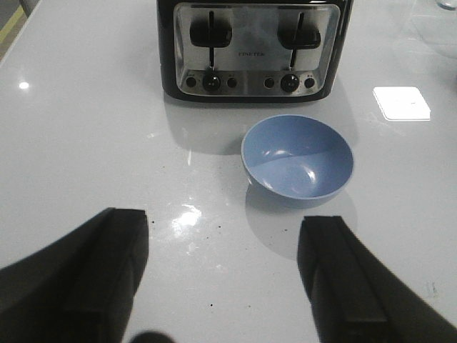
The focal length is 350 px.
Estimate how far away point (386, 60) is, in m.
0.65
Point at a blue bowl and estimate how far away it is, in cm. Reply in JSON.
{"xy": [297, 160], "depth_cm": 47.4}
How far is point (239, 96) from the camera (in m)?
0.53
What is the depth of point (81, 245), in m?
0.09
